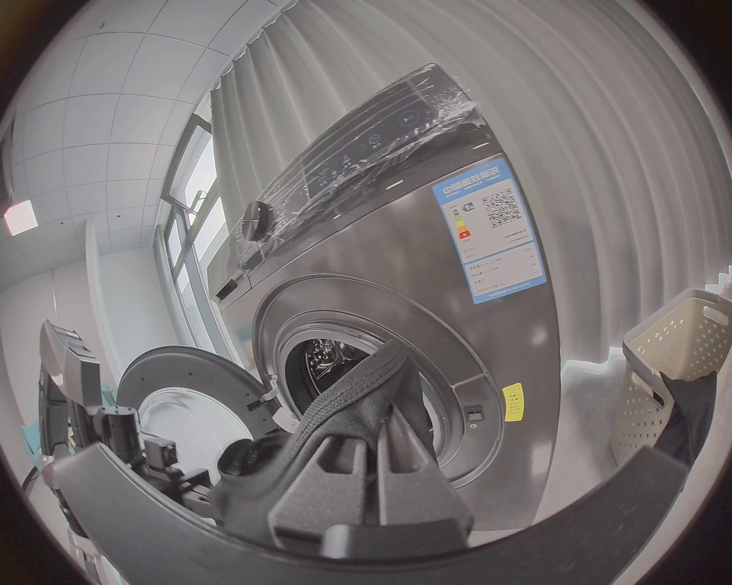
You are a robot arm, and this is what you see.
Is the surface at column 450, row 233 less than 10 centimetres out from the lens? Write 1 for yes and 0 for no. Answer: 0
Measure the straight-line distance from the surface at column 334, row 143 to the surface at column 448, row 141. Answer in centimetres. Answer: 11.8 centimetres
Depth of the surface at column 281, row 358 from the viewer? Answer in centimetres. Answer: 33.2 centimetres
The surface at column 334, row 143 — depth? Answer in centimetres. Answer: 18.0 centimetres
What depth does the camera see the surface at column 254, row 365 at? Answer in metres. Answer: 0.391 metres
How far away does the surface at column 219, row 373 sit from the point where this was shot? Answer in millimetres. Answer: 325 millimetres
